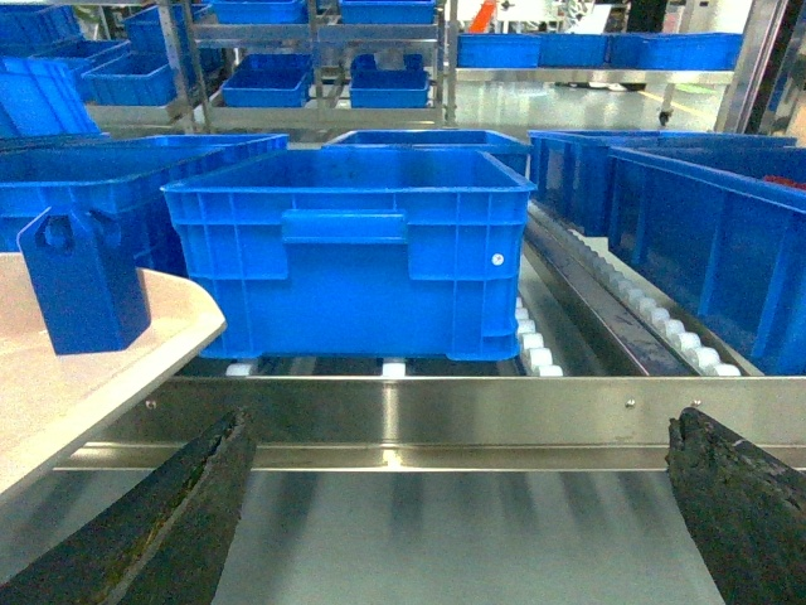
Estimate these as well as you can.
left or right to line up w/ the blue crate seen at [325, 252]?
Left.
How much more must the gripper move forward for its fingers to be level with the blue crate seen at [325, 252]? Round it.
33 cm.
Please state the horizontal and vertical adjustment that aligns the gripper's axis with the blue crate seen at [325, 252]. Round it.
9 cm left / 11 cm down.
